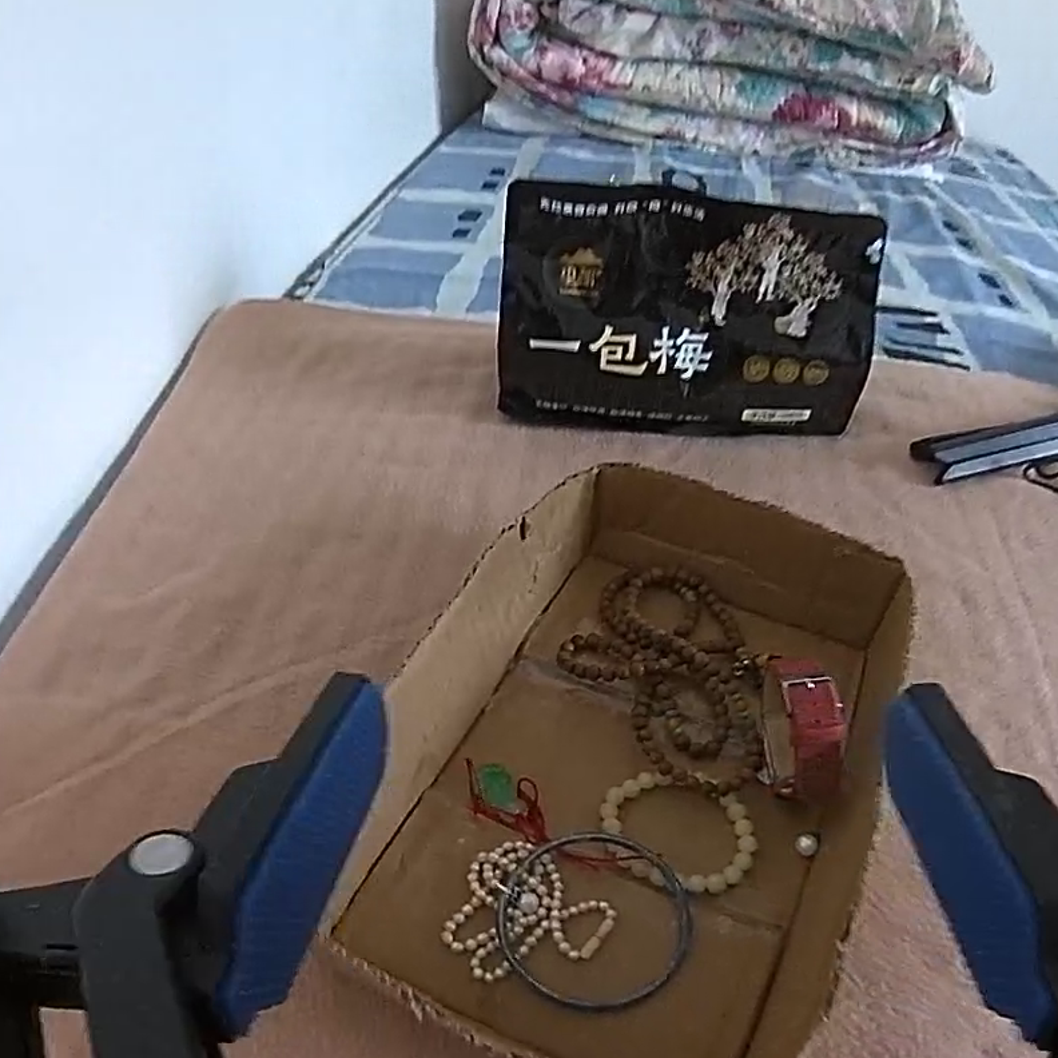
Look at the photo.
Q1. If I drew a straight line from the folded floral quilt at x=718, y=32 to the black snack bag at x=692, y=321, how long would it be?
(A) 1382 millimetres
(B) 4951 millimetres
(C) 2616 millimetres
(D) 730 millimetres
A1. D

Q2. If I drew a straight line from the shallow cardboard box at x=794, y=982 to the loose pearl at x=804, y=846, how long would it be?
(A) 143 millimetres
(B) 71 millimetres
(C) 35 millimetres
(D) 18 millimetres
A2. B

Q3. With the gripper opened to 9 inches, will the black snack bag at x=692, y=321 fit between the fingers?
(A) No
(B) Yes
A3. B

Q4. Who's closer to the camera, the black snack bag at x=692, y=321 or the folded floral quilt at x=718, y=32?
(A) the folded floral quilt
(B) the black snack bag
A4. B

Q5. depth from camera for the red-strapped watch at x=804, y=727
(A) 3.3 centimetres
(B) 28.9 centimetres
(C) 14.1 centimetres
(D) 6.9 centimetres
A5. B

